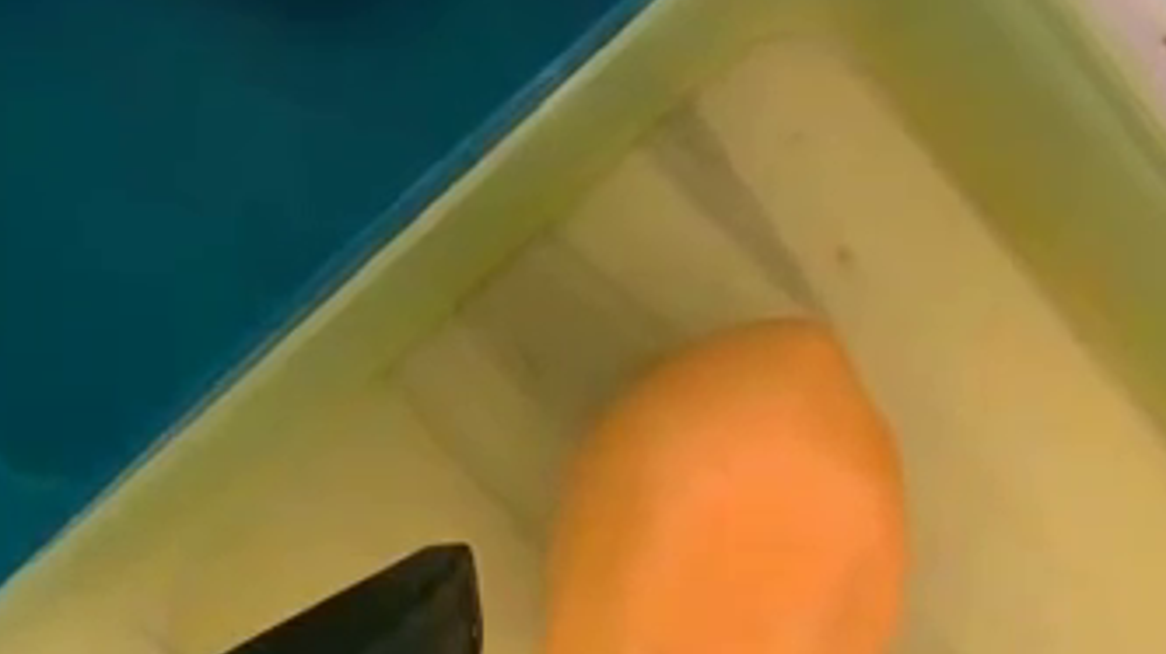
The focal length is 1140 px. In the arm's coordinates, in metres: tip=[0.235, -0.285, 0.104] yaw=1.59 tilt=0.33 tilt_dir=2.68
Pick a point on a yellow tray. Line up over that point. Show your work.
Yellow tray: pixel (856, 148)
Going straight down, the gripper lands at: (777, 524)
Error right in the picture ≈ 0.024 m
Error up in the picture ≈ 0.061 m
Picture right, in the arm's axes = (cos(yaw), sin(yaw)) = (cos(1.59), sin(1.59)) = (-0.019, 1.000)
Picture up, in the arm's axes = (-sin(yaw), cos(yaw)) = (-1.000, -0.019)
Move = error right · picture right + error up · picture up = 0.024 · (-0.019, 1.000) + 0.061 · (-1.000, -0.019) = (-0.061, 0.023) m
Target = tip + move = (0.235, -0.285) + (-0.061, 0.023) = (0.174, -0.262) m
Length of the move = √((-0.061)² + 0.023²) = 0.065 m
Lined up before the move (within 0.02 m)? 0.065 ≥ 0.02, so no
